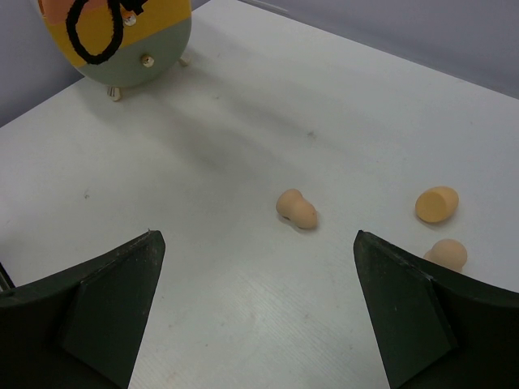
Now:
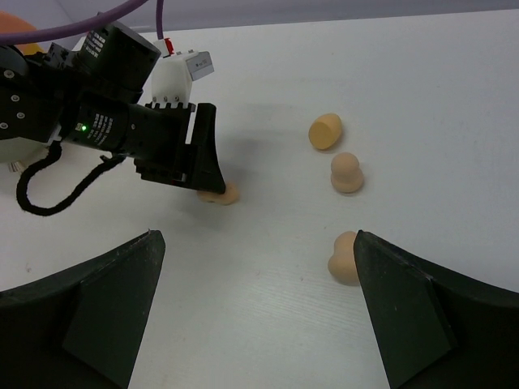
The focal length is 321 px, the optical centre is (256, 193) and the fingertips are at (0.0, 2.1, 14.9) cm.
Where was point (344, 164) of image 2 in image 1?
[451, 253]
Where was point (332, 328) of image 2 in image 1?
out of view
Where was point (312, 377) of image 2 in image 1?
out of view
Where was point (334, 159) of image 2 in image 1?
[440, 242]
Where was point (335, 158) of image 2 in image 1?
[441, 242]
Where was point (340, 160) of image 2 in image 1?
[448, 247]
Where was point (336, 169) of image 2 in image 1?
[438, 255]
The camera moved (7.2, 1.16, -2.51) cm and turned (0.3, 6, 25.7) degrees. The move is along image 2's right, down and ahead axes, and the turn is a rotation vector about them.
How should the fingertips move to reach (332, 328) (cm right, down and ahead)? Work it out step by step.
Same point in image 1: out of view, so can't triangulate
Depth by eye ≈ 33.0 cm
Right of the camera ≈ 7.9 cm
Down from the camera ≈ 14.1 cm
From the fingertips = (right, down, depth) − fingertips = (7.9, 14.1, 33.0) − (0.0, 2.1, 14.9) = (7.9, 12.0, 18.1) cm
Between the fingers? no
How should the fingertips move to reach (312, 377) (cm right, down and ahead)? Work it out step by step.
Same point in image 1: out of view, so can't triangulate
Depth by eye ≈ 31.3 cm
Right of the camera ≈ 5.5 cm
Down from the camera ≈ 18.2 cm
From the fingertips = (right, down, depth) − fingertips = (5.5, 18.2, 31.3) − (0.0, 2.1, 14.9) = (5.5, 16.1, 16.4) cm
Between the fingers? no
